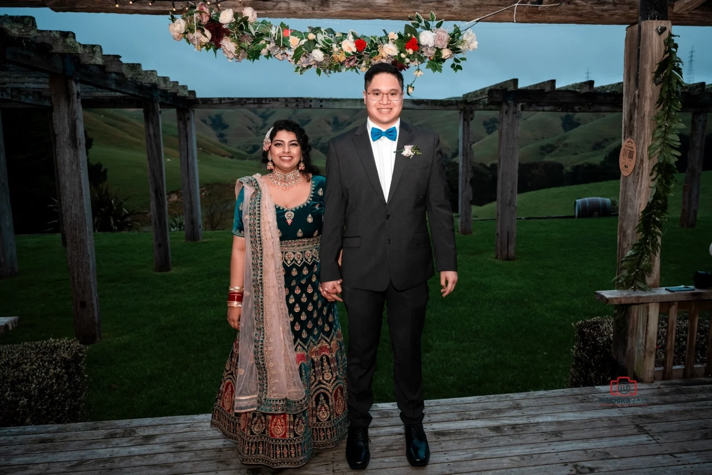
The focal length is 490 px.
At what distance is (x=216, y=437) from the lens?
3264mm

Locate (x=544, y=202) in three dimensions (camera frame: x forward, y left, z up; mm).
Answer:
(28156, -10723, 1965)

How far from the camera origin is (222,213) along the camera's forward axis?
21531mm

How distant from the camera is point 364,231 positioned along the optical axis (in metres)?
2.84

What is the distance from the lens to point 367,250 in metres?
2.84

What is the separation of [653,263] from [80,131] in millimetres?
6131

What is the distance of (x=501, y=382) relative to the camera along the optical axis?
512 cm

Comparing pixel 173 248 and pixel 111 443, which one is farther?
pixel 173 248

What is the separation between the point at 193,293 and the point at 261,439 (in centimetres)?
596

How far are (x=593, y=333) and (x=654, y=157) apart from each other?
171 centimetres

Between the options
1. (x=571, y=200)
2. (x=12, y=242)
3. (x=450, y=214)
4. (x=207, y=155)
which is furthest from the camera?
(x=207, y=155)

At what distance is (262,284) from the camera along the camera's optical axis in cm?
298

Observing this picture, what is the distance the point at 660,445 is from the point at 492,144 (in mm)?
74551

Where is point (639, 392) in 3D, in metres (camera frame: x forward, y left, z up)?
(3.79, -2.17, -1.18)

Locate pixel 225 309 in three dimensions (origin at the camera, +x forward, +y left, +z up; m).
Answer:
(7.66, 2.03, -1.12)

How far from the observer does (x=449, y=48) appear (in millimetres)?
3336

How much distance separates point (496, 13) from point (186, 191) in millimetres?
10457

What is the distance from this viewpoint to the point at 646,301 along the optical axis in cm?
379

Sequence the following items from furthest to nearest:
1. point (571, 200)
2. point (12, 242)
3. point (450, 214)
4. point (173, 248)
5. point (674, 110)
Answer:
point (571, 200) → point (173, 248) → point (12, 242) → point (674, 110) → point (450, 214)

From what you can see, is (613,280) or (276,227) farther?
(613,280)

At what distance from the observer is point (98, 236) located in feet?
47.2

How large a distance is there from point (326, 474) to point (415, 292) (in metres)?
1.17
